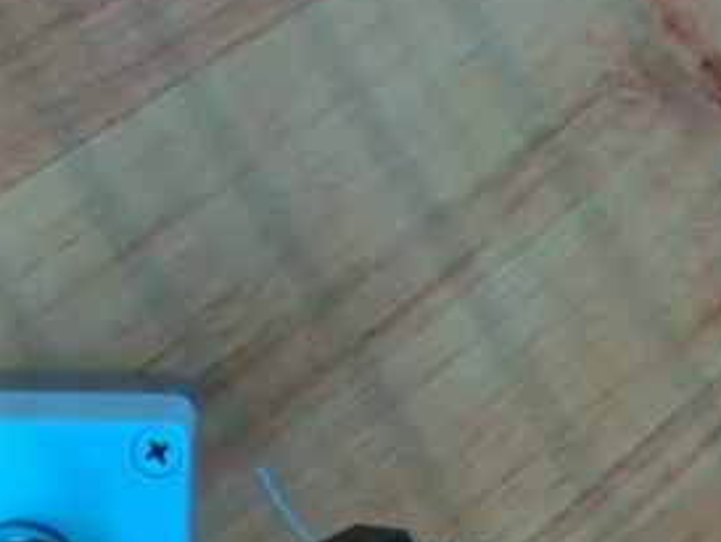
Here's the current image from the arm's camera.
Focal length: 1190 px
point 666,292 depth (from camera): 0.366 m.
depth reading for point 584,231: 0.363 m.
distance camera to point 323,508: 0.358 m.
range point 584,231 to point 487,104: 0.047 m.
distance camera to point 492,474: 0.363 m.
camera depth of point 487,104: 0.358 m.
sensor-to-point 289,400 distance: 0.356 m.
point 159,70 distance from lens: 0.347 m.
